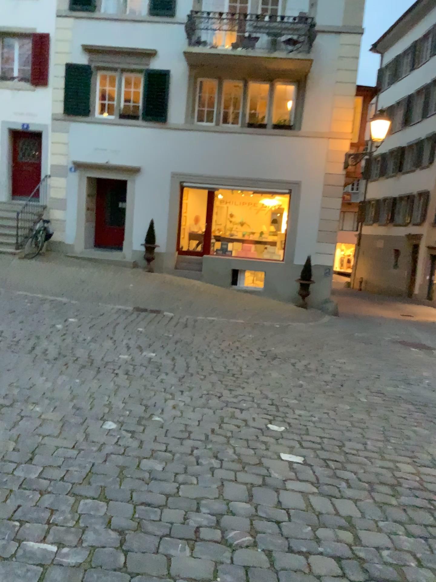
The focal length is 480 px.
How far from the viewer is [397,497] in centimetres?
282

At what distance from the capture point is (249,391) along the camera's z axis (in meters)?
4.51

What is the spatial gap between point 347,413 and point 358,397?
1.96ft

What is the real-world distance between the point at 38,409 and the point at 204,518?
1.52 meters

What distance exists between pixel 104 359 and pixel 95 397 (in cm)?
110

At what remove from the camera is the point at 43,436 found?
9.43ft

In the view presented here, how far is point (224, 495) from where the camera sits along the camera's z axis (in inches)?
99.6

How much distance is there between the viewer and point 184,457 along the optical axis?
2.91m

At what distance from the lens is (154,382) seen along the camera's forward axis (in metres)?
4.33

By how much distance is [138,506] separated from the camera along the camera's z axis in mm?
2305

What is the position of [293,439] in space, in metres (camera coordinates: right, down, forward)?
(0.54, 1.11, 3.48)

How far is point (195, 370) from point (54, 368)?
1.39 m

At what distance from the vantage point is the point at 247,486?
2.67 meters

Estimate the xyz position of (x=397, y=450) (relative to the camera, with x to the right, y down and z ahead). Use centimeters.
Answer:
(134, 123, 361)

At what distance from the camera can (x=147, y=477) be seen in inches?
102

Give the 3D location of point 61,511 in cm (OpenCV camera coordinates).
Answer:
(-70, 102, 218)
